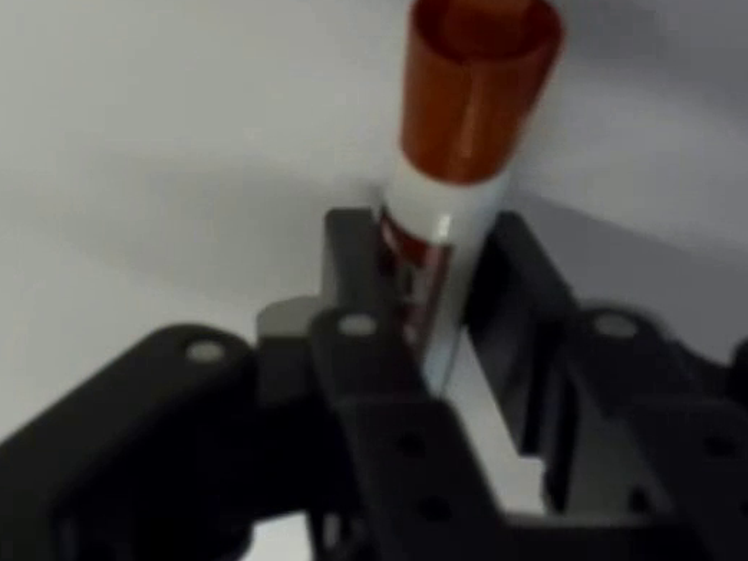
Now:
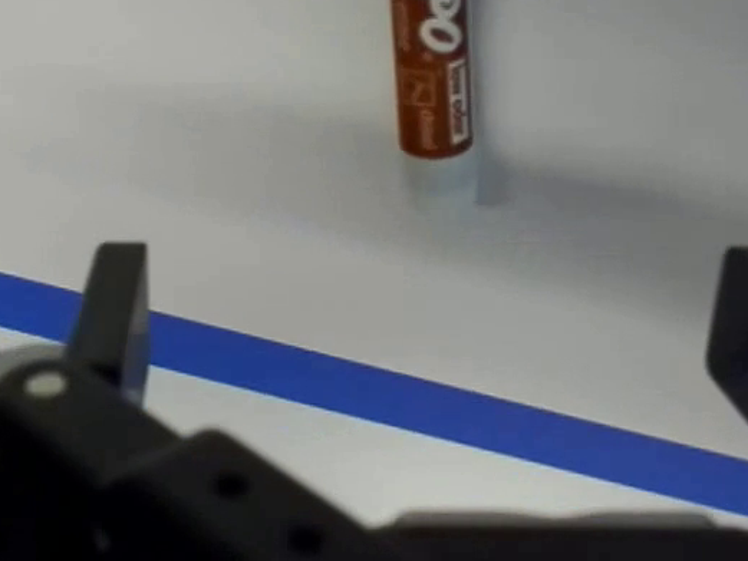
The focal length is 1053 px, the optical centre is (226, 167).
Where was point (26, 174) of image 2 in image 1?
out of view
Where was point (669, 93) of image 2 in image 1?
hidden
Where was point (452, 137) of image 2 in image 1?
hidden
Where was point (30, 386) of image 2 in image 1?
on the gripper
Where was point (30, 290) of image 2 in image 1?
out of view
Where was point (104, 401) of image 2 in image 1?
on the gripper
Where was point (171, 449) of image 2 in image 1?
on the gripper
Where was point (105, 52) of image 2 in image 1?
out of view
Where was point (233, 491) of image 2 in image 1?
on the gripper
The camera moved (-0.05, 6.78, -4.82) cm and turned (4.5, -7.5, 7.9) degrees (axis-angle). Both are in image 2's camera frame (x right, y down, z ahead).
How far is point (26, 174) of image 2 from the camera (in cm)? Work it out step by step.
Same point in image 1: out of view, so can't triangulate
Estimated depth ~ 29.3 cm
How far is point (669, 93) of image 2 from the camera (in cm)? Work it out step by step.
Same point in image 1: hidden, so can't triangulate
Estimated depth ~ 24.2 cm
